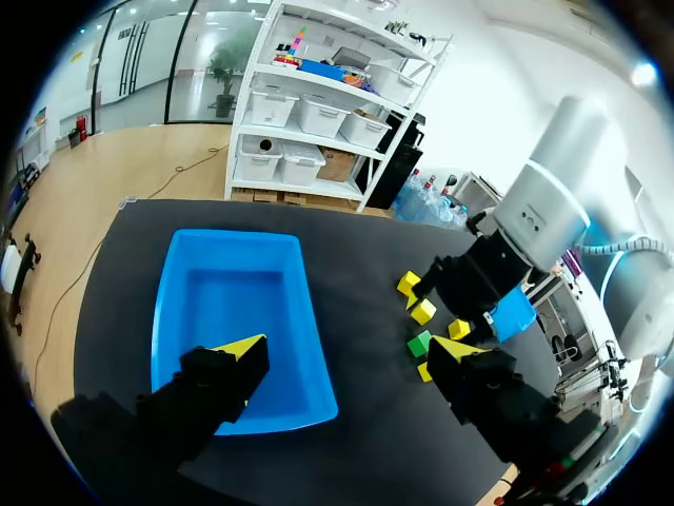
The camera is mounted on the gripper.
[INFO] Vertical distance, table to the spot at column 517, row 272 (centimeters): 21.1
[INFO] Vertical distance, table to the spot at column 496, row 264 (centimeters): 19.8
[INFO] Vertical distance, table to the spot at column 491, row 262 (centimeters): 19.5
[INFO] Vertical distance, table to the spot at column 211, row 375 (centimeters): 18.5
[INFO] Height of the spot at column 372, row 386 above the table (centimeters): 0.0
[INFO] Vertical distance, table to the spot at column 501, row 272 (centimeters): 19.7
